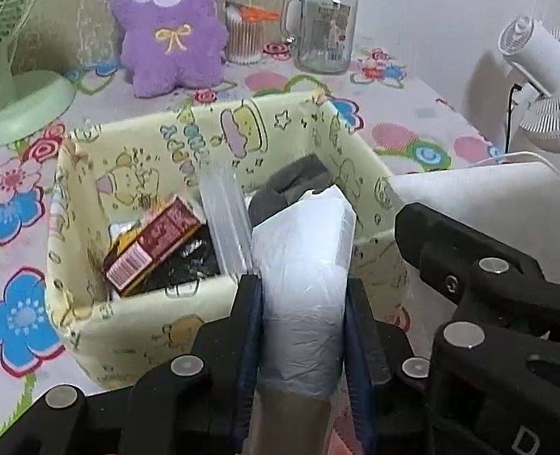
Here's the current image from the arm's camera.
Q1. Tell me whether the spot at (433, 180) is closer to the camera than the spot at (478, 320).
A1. No.

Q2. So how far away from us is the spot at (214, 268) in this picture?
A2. I'd estimate 10.0 inches.

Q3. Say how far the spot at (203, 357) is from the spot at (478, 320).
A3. Around 2.3 inches.

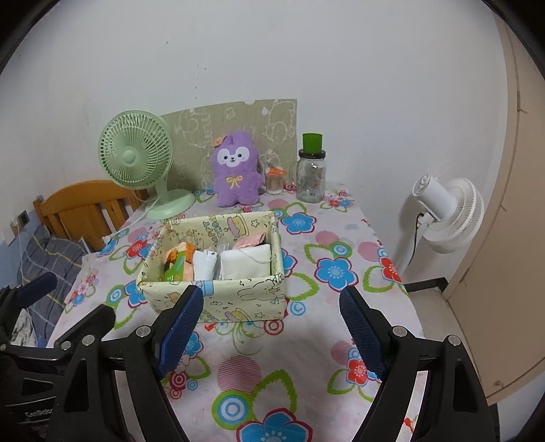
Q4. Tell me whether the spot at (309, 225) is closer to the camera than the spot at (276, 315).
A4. No.

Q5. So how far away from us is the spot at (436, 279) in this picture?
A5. I'd estimate 41.5 inches.

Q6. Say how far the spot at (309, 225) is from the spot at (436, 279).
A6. Around 47.9 inches.

